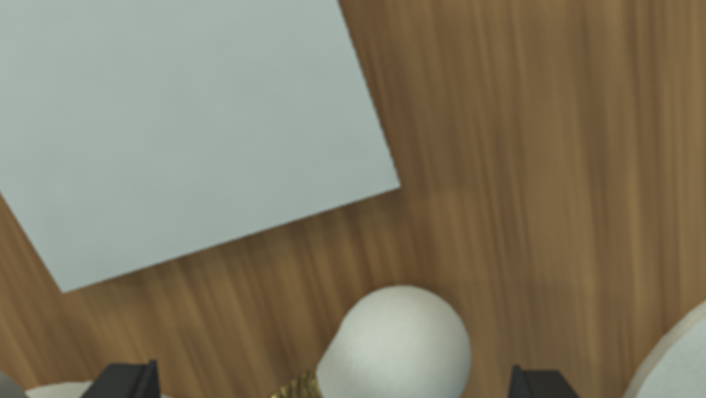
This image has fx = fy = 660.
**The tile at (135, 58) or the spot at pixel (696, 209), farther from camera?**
The spot at pixel (696, 209).

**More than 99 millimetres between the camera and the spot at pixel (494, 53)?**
Yes.

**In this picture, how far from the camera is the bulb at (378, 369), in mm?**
124 millimetres.

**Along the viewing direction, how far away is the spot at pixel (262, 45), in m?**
0.117 metres.

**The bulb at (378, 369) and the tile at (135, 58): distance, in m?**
0.072 metres.

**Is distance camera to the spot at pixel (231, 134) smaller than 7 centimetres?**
No.

